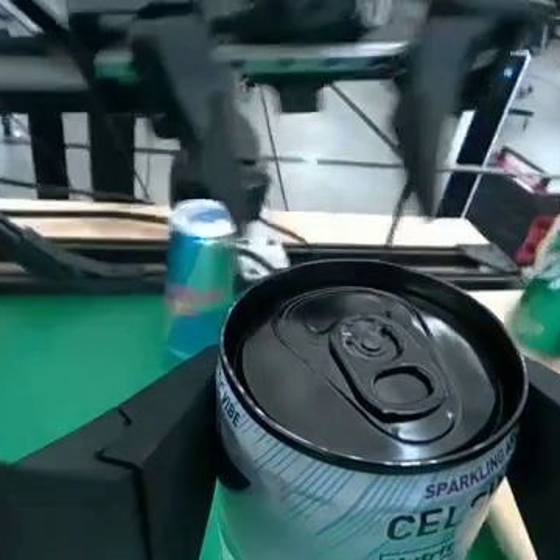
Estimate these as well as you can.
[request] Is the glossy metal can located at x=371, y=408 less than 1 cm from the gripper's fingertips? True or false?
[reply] false
